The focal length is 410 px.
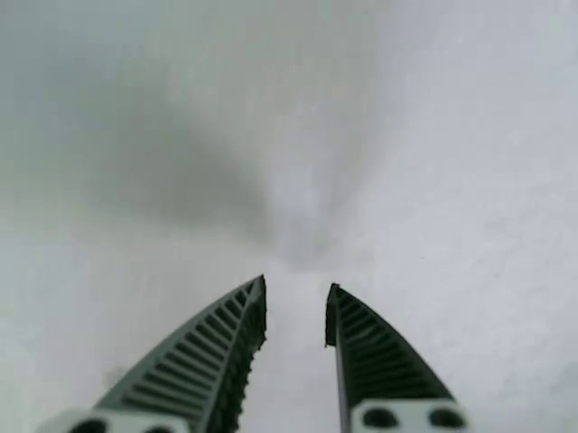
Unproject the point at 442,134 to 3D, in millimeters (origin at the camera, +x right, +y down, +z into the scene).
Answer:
(51, -24, 128)

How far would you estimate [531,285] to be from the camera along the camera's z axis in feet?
0.482

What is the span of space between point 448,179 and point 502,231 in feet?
0.092

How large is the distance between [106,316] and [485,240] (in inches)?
5.33

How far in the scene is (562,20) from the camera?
4.59 inches

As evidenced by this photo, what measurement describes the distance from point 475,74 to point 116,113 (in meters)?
0.107

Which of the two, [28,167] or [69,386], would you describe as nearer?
[28,167]

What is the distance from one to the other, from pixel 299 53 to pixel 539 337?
0.136m

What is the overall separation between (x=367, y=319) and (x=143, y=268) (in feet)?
0.256

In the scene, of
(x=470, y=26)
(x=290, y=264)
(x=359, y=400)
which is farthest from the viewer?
(x=290, y=264)

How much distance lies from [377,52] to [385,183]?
40mm

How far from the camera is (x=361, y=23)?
0.117m

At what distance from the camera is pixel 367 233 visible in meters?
0.138

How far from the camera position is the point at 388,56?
4.71 inches

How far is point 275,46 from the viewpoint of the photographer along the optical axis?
118 mm

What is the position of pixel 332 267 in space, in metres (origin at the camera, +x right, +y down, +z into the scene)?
(0.018, 0.019, 0.142)

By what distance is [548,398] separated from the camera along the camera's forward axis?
16.5 cm

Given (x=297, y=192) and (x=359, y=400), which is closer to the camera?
(x=359, y=400)

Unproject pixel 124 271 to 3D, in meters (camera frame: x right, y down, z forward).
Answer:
(-0.054, 0.021, 0.142)

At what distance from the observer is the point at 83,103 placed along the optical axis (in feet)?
0.405

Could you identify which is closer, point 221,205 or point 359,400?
point 359,400

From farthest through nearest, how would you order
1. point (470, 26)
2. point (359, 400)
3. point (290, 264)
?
point (290, 264) > point (470, 26) > point (359, 400)

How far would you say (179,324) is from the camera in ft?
0.488
